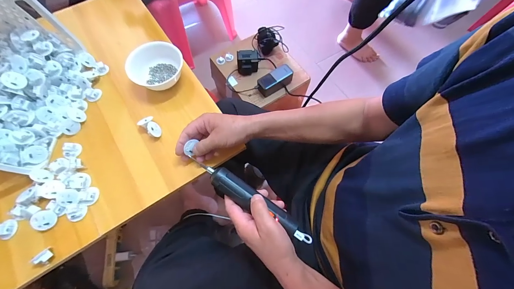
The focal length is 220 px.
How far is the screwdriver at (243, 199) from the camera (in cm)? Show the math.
Opposite edges: (193, 158), (309, 244)
Real size across the view ≈ 24.2 cm
Size in the image = √((309 − 193)² + (244 − 158)²) = 144 px
Depth = focal length × real size / size in the image = 220 × 24.2 / 144 = 37.0 cm
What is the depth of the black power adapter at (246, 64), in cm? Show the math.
Opposite edges: (247, 49), (247, 75)
Real size across the view ≈ 9.7 cm
Size in the image = 75 − 49 = 26 px
Depth = focal length × real size / size in the image = 220 × 9.7 / 26 = 82.1 cm
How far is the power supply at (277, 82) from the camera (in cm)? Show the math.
Opposite edges: (258, 91), (292, 70)
Real size across the view ≈ 14.5 cm
Size in the image = √((292 − 258)² + (91 − 70)²) = 40 px
Depth = focal length × real size / size in the image = 220 × 14.5 / 40 = 79.8 cm
